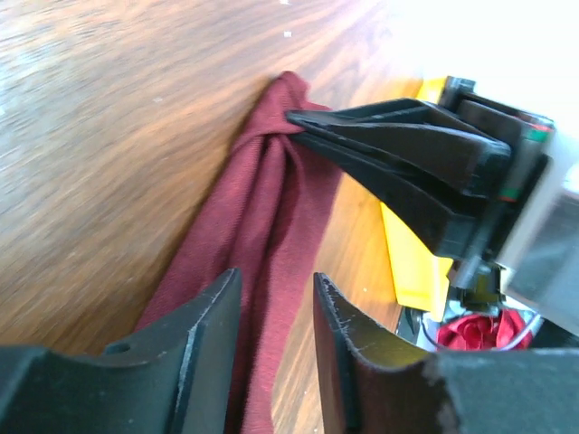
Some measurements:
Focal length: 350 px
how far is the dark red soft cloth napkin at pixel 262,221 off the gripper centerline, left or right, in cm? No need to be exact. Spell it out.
One centimetre to the left
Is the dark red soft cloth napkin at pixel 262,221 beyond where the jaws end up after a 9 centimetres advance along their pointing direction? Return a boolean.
False
